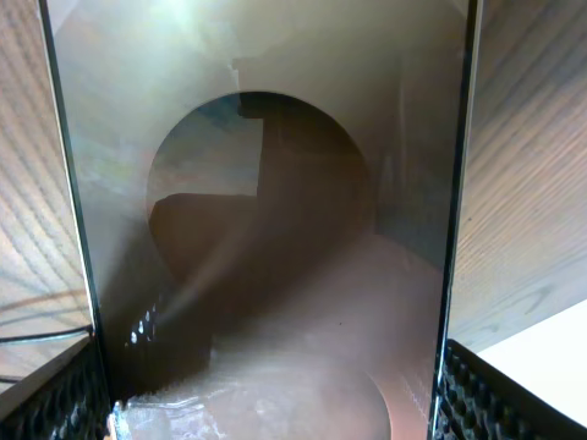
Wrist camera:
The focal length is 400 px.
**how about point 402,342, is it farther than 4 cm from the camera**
Yes

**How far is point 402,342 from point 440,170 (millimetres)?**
Best guess: 39 mm.

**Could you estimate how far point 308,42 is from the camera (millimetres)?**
Its depth is about 76 mm.

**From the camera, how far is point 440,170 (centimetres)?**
About 8 cm from the camera.

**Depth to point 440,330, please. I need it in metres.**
Roughly 0.09 m.

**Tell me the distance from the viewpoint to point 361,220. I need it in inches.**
That's 3 in.

